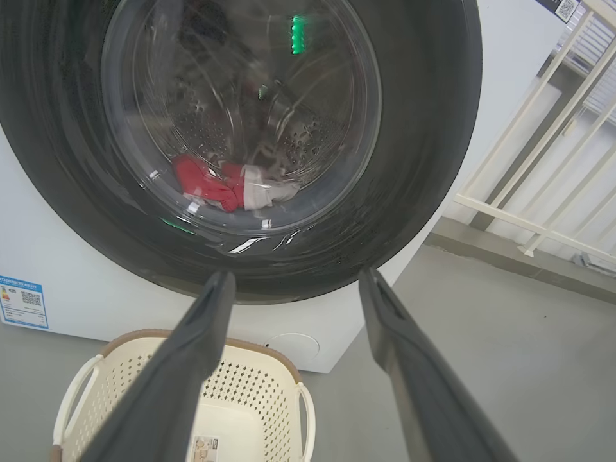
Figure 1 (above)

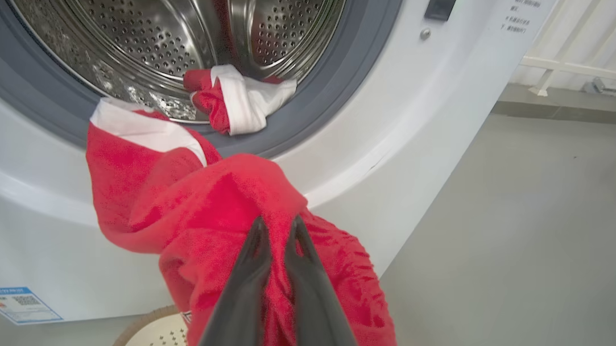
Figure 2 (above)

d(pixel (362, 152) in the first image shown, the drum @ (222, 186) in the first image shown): 206 mm.
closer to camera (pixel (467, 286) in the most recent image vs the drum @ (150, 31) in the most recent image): The drum @ (150, 31) in the most recent image.
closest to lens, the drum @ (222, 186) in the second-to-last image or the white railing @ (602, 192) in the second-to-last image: The drum.
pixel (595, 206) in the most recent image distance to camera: 934 mm.
